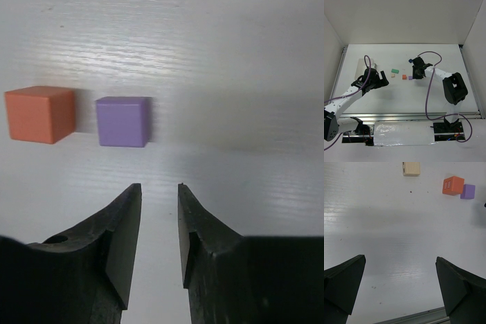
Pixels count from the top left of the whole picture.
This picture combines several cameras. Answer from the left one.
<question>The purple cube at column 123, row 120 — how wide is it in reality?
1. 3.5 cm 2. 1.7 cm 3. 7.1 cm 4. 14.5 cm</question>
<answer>1</answer>
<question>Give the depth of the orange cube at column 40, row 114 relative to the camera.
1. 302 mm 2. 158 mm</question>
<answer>2</answer>
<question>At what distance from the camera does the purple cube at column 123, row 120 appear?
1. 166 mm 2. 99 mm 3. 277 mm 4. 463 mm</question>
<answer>1</answer>
